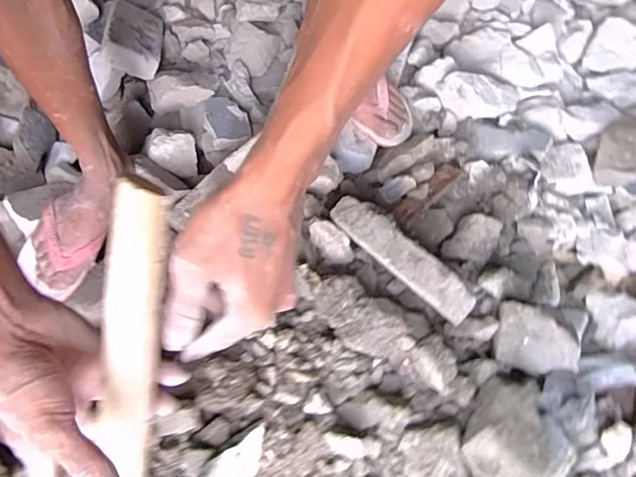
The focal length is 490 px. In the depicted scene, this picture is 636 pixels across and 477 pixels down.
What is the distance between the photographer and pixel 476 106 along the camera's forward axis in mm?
857

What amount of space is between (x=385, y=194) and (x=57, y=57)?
1.624 feet

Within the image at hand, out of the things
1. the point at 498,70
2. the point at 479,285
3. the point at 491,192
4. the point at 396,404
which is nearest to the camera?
the point at 396,404

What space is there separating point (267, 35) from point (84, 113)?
0.467 meters

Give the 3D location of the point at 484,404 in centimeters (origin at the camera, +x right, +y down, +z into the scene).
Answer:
(20.3, 20.4, 62.7)

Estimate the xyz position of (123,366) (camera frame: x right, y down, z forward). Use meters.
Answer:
(-0.133, 0.087, 0.325)

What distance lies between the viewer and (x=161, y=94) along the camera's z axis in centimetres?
84.6

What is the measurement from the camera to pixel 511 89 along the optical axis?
35.91 inches

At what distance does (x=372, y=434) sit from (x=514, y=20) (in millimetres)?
821

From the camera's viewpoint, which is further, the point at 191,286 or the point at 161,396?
the point at 161,396

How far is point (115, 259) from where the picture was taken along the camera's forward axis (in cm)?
30.2

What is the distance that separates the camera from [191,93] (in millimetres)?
842

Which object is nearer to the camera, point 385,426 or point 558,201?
point 385,426

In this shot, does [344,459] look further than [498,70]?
No

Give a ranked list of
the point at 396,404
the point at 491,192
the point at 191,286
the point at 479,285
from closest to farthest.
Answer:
the point at 191,286 → the point at 396,404 → the point at 479,285 → the point at 491,192

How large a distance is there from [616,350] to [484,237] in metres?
0.256

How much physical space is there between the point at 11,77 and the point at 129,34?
8.97 inches

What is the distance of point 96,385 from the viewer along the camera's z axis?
0.348 m

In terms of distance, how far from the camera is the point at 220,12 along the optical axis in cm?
97.5

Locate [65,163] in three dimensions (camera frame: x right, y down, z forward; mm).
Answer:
(-444, -132, 815)

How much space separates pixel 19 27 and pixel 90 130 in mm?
167

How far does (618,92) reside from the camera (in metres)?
0.917

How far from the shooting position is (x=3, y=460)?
585mm
